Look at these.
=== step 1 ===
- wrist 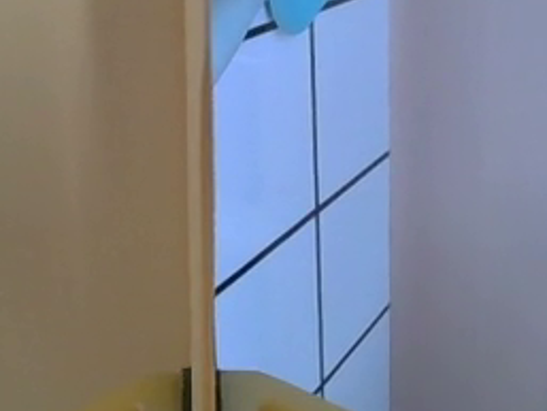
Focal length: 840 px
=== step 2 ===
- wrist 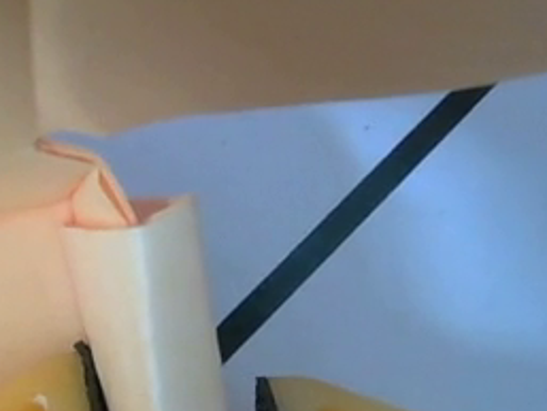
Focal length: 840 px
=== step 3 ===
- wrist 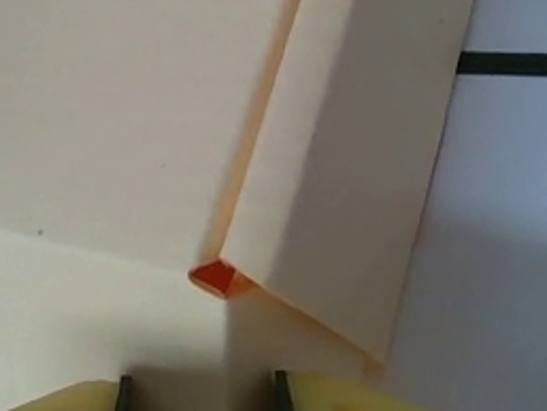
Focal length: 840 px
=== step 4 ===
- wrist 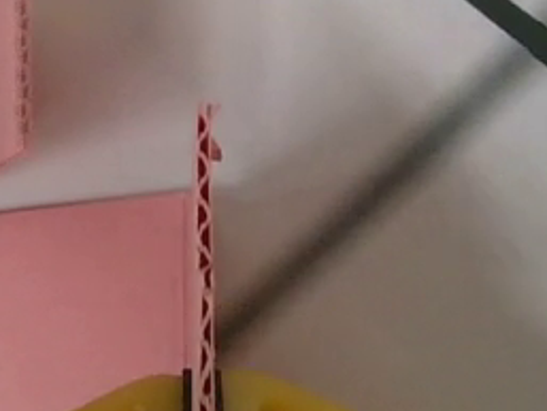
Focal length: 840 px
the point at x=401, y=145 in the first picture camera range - 51.9 cm
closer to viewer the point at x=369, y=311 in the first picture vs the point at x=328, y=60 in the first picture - the point at x=328, y=60 in the first picture
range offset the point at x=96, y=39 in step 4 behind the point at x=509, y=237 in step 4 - 2.0 cm
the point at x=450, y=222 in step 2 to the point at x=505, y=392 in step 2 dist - 2.3 cm
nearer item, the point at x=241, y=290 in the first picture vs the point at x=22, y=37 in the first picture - the point at x=22, y=37 in the first picture
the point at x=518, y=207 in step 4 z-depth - 11.2 cm
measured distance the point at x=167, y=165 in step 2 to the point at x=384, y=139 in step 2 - 2.9 cm
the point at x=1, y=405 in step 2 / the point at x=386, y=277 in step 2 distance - 5.2 cm
